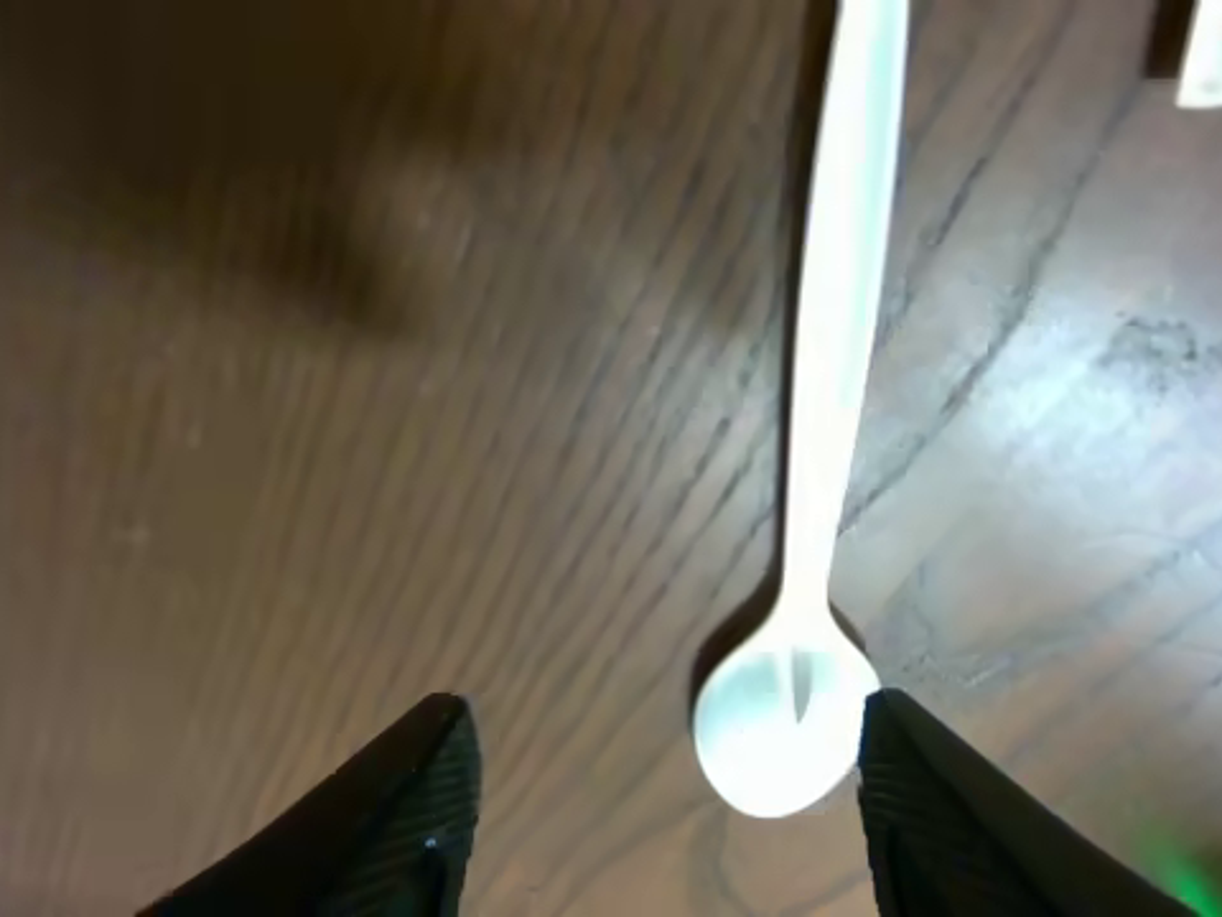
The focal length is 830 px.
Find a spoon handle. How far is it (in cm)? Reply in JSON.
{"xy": [856, 149], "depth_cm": 11.3}
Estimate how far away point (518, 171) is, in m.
0.115
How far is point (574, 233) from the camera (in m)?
0.119
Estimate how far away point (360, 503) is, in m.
0.143
